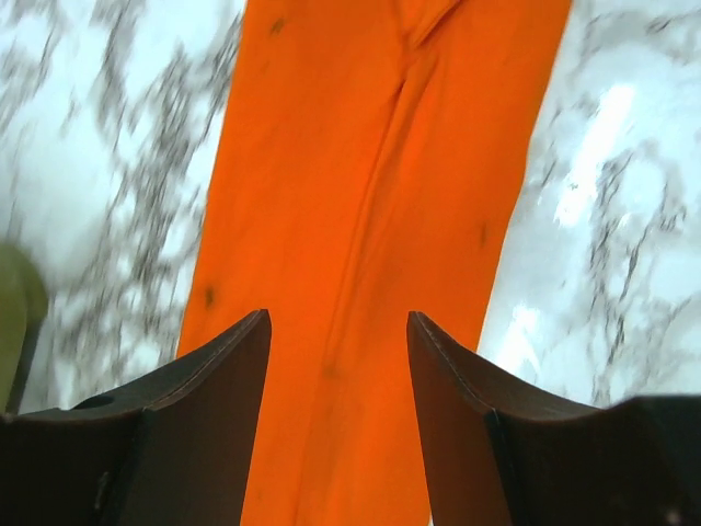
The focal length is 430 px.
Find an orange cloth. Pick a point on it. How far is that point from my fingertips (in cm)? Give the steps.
Where the fingertips would meet: at (334, 322), depth ≈ 14.9 cm
Orange cloth: at (380, 115), depth ≈ 27.8 cm
Forward = object depth − fingertip depth = 27.8 − 14.9 = 12.9 cm
Right of the fingertips ≈ 2.4 cm
Down from the fingertips ≈ -11.8 cm
Distance = √(forward² + right² + down²) = √(12.9² + 2.4² + (-11.8)²) = 17.6 cm
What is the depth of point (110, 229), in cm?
31.6
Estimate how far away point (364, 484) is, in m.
0.289
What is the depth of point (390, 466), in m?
0.283
